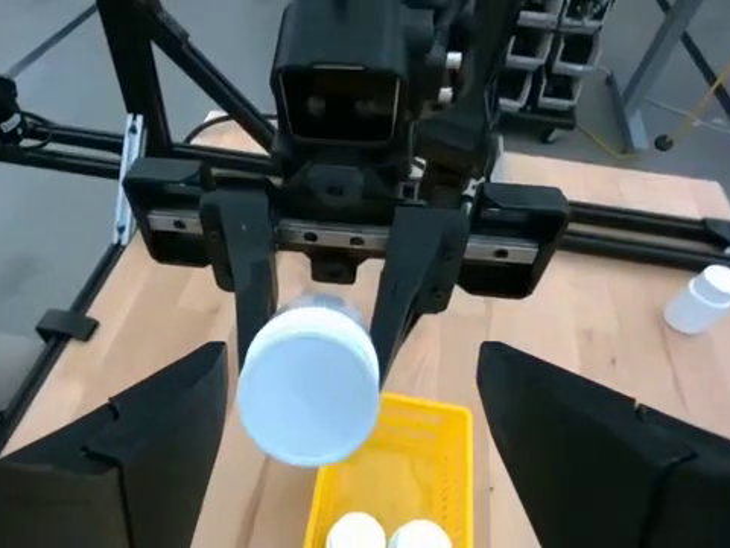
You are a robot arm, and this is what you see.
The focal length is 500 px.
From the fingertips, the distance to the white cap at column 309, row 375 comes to 1.6 cm.
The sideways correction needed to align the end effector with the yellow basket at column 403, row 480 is 7.5 cm to the right.
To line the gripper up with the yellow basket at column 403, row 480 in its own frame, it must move 25.3 cm down.
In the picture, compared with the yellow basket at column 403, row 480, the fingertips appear higher.
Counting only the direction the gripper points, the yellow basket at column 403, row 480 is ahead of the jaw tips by 23.5 cm.
